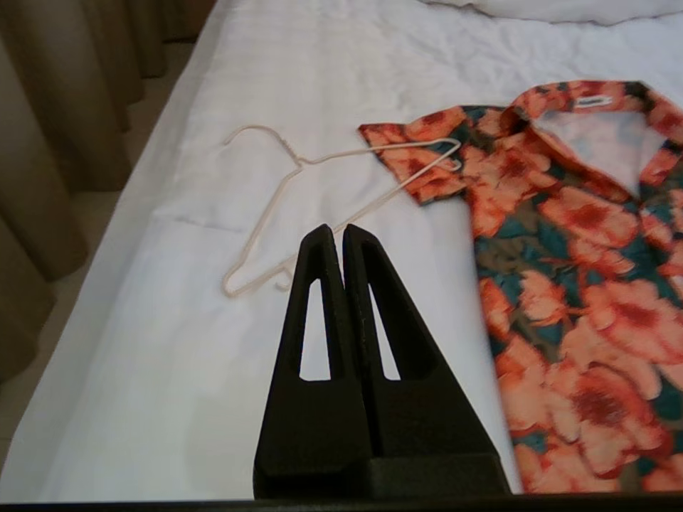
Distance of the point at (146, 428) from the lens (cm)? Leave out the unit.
32.3
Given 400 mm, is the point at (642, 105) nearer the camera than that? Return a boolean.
false
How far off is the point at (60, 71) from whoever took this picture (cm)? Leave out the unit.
104.9
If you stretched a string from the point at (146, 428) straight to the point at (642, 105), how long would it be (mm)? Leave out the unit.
833
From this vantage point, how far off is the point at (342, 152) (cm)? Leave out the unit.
62.0
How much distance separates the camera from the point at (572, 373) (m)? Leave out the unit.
0.422
